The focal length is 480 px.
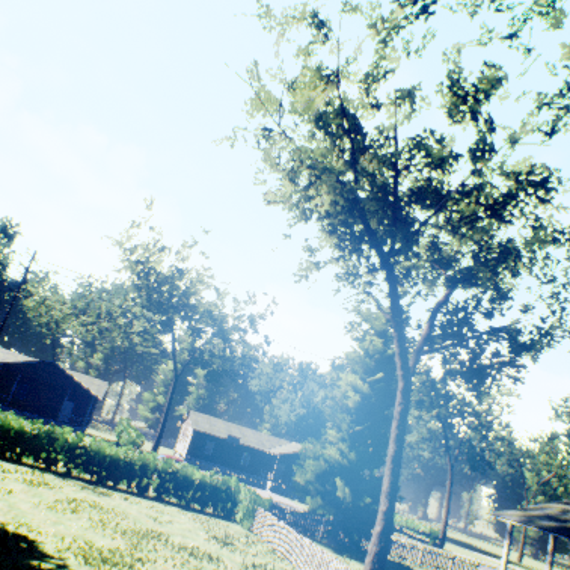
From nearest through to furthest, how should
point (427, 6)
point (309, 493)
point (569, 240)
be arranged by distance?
point (569, 240) → point (427, 6) → point (309, 493)

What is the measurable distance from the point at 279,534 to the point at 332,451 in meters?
8.37

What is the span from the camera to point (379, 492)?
2817 cm

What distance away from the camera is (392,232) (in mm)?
17822

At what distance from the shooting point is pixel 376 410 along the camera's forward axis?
98.6 ft

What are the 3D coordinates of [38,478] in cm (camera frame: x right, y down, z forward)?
(-1125, 891, 2081)

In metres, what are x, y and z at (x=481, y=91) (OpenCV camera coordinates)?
(5.98, -5.80, 15.65)

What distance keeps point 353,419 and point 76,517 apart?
18920 millimetres

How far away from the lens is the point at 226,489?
2716 cm

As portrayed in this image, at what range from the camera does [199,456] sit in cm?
5854

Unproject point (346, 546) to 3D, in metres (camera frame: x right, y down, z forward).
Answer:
(3.92, 17.02, 29.83)

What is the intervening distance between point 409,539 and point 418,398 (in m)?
16.8

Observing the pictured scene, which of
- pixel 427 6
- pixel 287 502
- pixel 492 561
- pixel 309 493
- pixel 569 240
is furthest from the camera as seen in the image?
pixel 492 561

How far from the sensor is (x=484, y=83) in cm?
1523

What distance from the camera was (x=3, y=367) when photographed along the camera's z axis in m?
46.4

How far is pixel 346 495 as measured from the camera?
2787 cm

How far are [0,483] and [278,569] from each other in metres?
11.4

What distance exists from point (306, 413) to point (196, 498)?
53106 mm

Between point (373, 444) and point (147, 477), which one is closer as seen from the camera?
point (147, 477)

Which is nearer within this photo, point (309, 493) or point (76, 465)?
point (76, 465)

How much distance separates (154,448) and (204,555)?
29.6 meters

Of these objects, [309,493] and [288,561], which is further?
[309,493]

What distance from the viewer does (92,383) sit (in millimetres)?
55805
